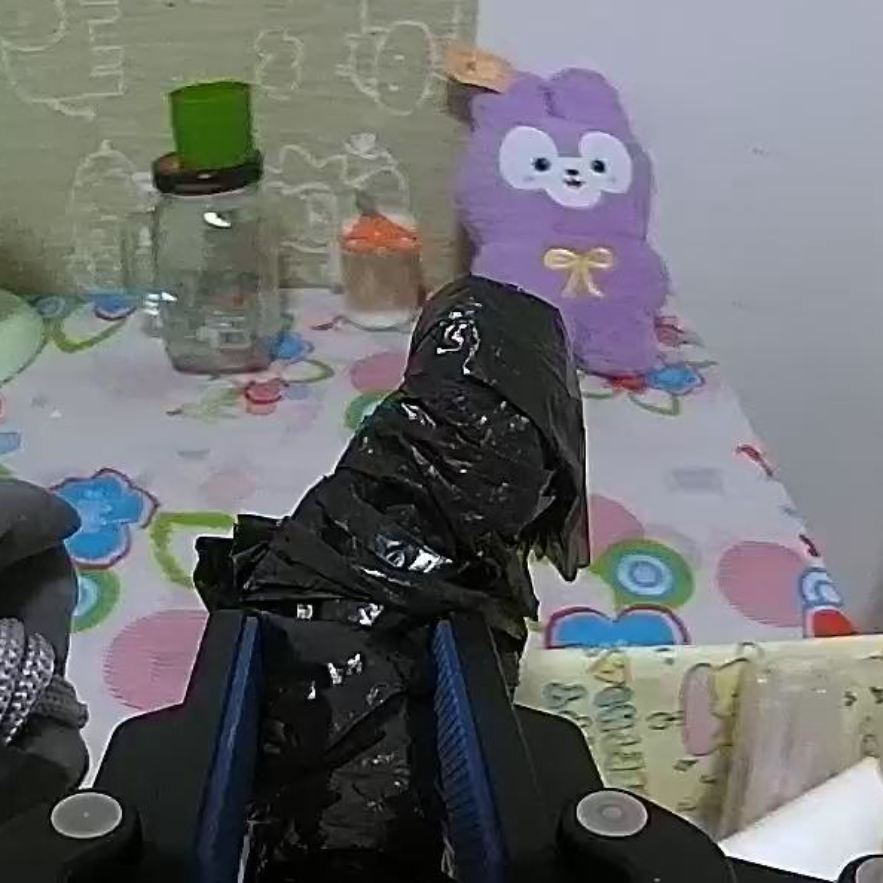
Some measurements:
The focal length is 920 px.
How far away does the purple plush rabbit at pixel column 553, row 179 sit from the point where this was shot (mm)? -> roughly 574 mm
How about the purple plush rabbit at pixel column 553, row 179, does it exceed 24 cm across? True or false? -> false
